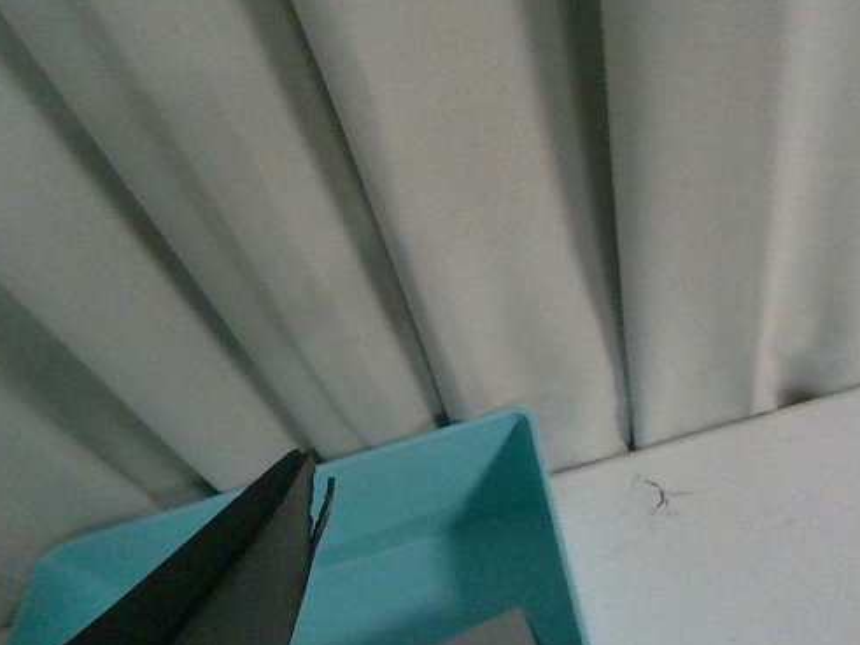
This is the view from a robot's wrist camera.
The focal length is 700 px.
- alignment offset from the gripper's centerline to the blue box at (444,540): left by 2.2 in and down by 12.3 in
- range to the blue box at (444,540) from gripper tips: 16.0 in
